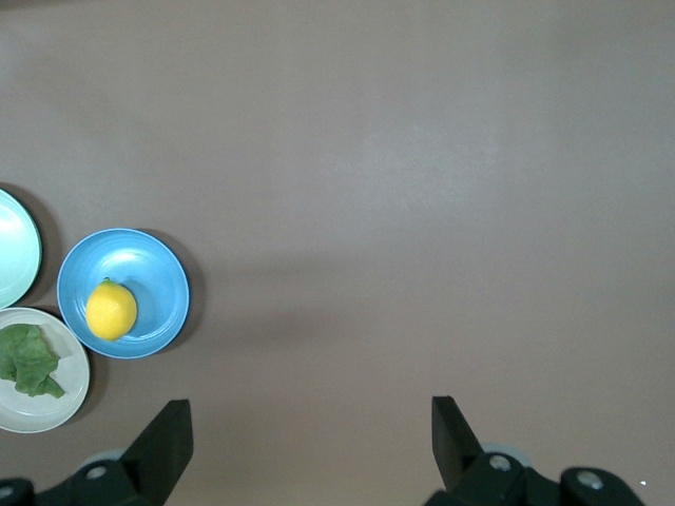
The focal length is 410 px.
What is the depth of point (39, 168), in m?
0.61
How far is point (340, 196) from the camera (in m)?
0.61
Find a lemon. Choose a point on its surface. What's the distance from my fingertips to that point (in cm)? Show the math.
Where the fingertips would meet: at (313, 403), depth ≈ 16.4 cm
Lemon: at (111, 310), depth ≈ 56.9 cm
Ahead = object depth - fingertip depth = 56.9 - 16.4 = 40.5 cm
Right of the fingertips ≈ -31.0 cm
Down from the fingertips ≈ 1.9 cm
Distance = sqrt(ahead^2 + right^2 + down^2) = sqrt(40.5^2 + (-31.0)^2 + 1.9^2) = 51.0 cm
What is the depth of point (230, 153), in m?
0.60
